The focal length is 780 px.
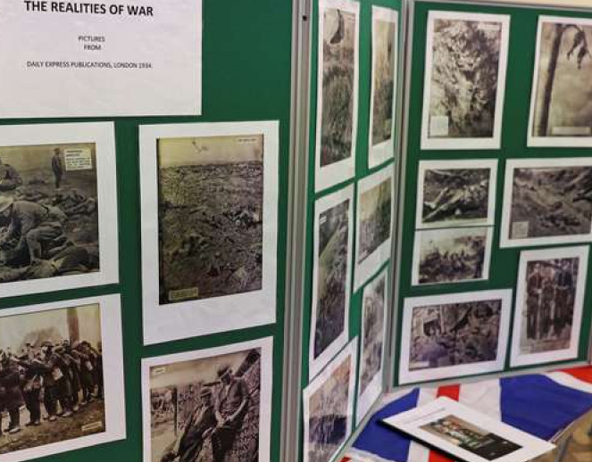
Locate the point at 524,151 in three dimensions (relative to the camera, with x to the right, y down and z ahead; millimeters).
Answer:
(593, -206, 2048)

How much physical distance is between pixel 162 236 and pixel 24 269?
0.70ft

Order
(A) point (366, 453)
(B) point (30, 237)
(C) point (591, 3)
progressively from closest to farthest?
(B) point (30, 237) → (A) point (366, 453) → (C) point (591, 3)

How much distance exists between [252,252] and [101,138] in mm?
326

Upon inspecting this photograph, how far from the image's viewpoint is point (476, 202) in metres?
2.02

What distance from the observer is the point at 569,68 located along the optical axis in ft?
6.77

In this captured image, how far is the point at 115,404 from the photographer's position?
1209 millimetres

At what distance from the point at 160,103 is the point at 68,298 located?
12.5 inches

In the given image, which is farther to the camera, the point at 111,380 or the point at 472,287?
the point at 472,287

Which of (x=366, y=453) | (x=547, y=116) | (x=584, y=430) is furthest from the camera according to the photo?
(x=584, y=430)

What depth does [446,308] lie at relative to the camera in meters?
2.05

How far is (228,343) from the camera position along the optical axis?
1.30 metres

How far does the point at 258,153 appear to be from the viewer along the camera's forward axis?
1.26 m

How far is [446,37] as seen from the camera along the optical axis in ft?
6.18

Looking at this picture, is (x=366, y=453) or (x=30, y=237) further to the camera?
(x=366, y=453)

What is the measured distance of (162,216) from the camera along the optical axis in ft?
3.91

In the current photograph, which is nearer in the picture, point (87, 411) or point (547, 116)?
point (87, 411)

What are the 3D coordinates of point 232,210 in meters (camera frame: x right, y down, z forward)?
(-0.10, -0.03, 1.26)

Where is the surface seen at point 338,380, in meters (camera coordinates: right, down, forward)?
(0.09, 0.31, 1.62)

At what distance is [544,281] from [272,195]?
3.78 feet

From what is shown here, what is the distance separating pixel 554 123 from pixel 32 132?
1.46 meters

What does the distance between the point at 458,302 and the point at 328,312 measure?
2.22ft

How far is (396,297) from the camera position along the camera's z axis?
198cm
